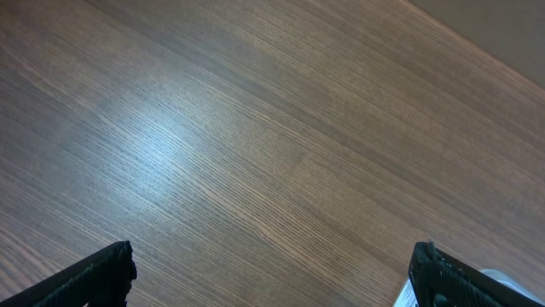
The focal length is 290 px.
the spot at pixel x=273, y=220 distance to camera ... 29.4 centimeters
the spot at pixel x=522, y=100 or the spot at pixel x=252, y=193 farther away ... the spot at pixel x=522, y=100
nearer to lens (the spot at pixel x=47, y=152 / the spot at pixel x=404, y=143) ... the spot at pixel x=47, y=152
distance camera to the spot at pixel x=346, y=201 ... 31.1 centimeters
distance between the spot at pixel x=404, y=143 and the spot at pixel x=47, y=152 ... 38.2 centimeters
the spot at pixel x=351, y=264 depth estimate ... 29.3 centimeters
